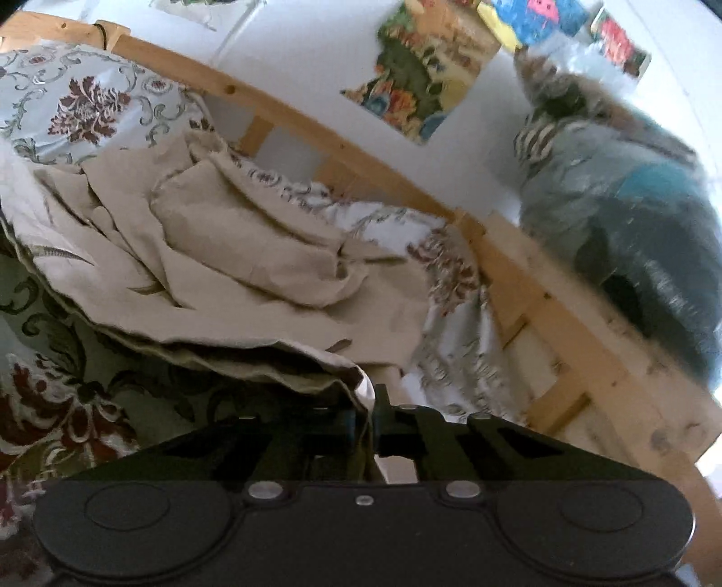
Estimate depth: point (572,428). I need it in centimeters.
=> 37.3cm
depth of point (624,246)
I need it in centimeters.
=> 34.5cm
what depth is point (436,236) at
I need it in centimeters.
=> 62.4cm
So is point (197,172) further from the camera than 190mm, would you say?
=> yes
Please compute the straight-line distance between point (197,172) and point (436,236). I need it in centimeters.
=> 43.4cm
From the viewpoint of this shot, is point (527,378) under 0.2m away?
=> no
